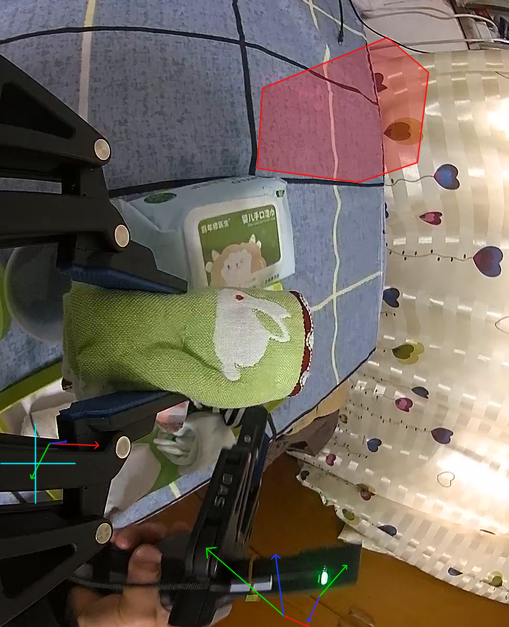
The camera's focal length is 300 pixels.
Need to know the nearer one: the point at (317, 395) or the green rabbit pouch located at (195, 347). the green rabbit pouch located at (195, 347)
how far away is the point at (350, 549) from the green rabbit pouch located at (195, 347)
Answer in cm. 14.7 cm
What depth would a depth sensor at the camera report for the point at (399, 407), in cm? 68.2 cm
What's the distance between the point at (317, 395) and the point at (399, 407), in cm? 38.9 cm
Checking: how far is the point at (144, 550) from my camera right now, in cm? 13.3 cm
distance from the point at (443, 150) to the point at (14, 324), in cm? 60.9 cm
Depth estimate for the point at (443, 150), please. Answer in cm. 36.8 cm
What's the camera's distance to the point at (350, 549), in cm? 12.3 cm
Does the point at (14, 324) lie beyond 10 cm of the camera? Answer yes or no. yes
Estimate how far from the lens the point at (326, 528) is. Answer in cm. 76.6 cm
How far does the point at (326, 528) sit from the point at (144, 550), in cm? 90.4 cm
